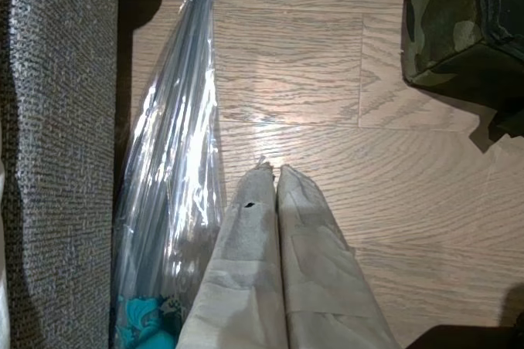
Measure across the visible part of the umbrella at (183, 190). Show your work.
Physical span ≈ 11.2 cm
Edges: (121, 179), (223, 197)
Span in the image = √((223 − 121)² + (197 − 179)²) = 104 px
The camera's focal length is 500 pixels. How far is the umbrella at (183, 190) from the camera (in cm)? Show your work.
Depth = focal length × physical span / span in the image = 500 × 11.2 / 104 = 53.8 cm
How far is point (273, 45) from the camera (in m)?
0.575
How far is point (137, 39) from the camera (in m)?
0.581
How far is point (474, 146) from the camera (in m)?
0.570
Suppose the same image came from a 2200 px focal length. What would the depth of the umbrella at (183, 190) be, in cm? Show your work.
Depth = focal length × physical span / span in the image = 2200 × 11.2 / 104 = 236.9 cm
